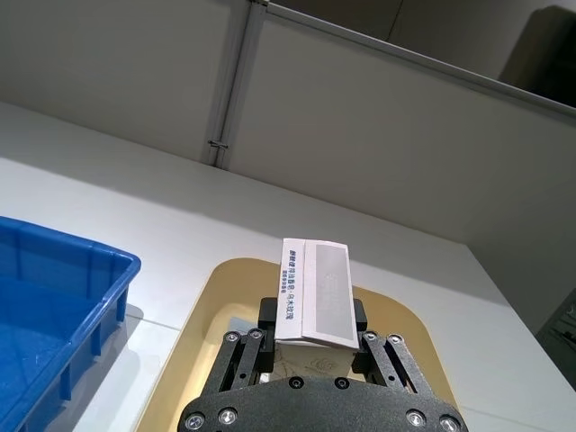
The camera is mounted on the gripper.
pixel column 245, row 92 observed depth: 76.6cm.
farther from camera (pixel column 545, row 405 vs the carton): Pixel column 545, row 405.
distance between pixel column 54, row 28 and pixel column 93, row 417: 78.5cm.
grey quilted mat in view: No.
